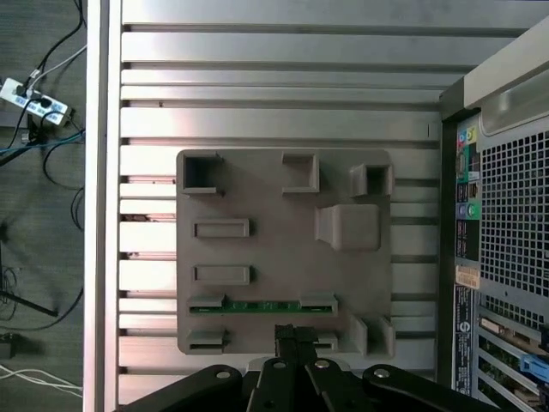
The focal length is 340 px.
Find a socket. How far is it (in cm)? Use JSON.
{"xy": [54, 119], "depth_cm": 115.1}
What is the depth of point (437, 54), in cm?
35.1
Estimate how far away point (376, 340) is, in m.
0.328
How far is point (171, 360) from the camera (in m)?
0.351
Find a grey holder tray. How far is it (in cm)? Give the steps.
Location: (285, 240)
Edge pixels: (177, 252), (389, 252)
Span in the image = 389 - 177 = 212 px
Physical span ≈ 21.5 cm
Distance from the camera = focal length * physical span / span in the image = 340 * 21.5 / 212 = 34.5 cm
